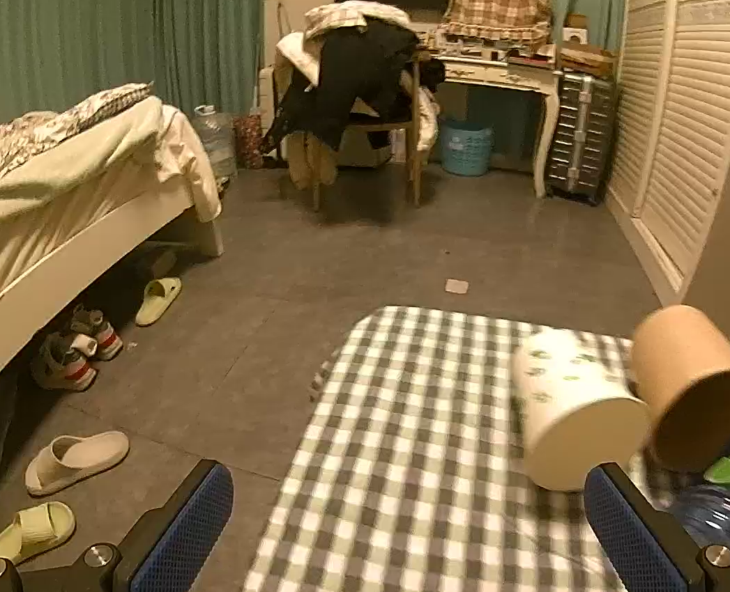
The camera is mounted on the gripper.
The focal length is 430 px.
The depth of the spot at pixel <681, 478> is 20.1 cm.
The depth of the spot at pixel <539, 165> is 209.3 cm.
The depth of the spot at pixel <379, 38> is 132.1 cm.
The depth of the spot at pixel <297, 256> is 157.4 cm.
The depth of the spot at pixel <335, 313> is 126.1 cm.
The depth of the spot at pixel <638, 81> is 164.1 cm.
